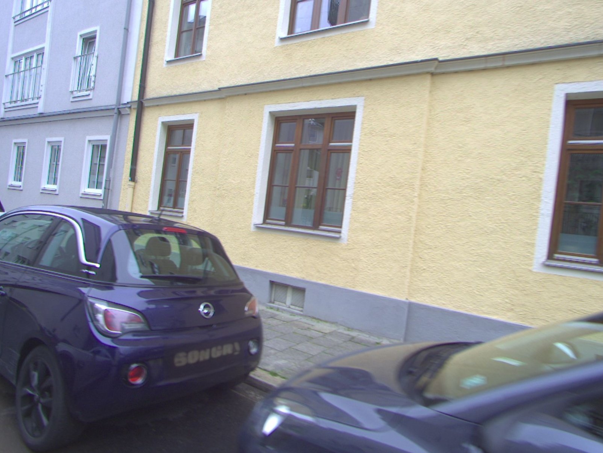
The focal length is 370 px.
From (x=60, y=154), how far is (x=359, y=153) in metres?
9.80

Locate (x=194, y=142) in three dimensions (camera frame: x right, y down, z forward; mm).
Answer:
(-2237, -1703, 8047)

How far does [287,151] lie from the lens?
22.2 feet

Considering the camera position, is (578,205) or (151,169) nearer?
(578,205)

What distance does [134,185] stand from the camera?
9133mm

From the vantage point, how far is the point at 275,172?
689cm

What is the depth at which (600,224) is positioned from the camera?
4.39m

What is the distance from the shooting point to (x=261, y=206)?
688 centimetres

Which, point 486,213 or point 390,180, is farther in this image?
point 390,180

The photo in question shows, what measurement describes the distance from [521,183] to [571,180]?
1.87 feet

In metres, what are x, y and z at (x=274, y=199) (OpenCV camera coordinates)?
(-0.49, -0.48, 6.98)

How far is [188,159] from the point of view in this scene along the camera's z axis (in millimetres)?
9354

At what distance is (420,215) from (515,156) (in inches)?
55.1

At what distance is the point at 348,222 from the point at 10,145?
43.8 feet

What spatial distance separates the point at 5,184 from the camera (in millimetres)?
13496

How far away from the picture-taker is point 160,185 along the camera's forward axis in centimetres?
888

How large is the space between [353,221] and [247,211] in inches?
87.0

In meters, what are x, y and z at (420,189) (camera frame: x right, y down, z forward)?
(1.69, -0.50, 5.18)

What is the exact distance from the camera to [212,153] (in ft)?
25.3

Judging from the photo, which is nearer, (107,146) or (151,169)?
(151,169)

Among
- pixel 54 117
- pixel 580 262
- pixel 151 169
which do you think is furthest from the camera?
pixel 54 117

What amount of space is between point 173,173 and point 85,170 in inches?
122

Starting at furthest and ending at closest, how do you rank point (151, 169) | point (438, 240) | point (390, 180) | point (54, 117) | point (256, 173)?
point (54, 117), point (151, 169), point (256, 173), point (390, 180), point (438, 240)
